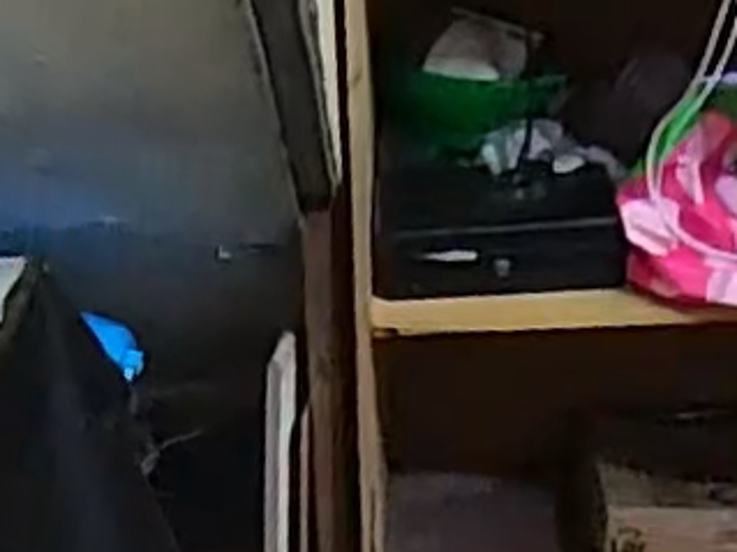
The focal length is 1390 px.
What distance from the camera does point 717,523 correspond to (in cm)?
206.8

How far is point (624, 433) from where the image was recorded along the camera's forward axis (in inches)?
86.55

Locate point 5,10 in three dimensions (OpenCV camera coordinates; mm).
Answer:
(-348, -255, 1317)

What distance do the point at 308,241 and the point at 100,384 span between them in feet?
1.412

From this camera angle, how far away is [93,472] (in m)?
1.325

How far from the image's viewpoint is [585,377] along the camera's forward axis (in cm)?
219.4

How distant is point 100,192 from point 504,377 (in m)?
0.917

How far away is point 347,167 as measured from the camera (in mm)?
1589

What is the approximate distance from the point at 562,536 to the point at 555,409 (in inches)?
7.94

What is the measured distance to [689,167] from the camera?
1675 mm

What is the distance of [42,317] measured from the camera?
126.5cm

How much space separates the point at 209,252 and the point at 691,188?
0.581 m

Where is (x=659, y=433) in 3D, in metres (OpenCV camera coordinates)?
(0.445, 0.244, 2.199)

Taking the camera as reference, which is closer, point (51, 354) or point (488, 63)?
point (51, 354)

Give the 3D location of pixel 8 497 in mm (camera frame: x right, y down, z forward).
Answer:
(-331, 204, 1243)

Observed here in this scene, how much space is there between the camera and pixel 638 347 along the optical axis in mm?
2174

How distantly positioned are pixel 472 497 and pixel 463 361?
0.226 meters

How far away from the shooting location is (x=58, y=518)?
128.7 cm

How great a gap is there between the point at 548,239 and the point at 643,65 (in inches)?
9.76
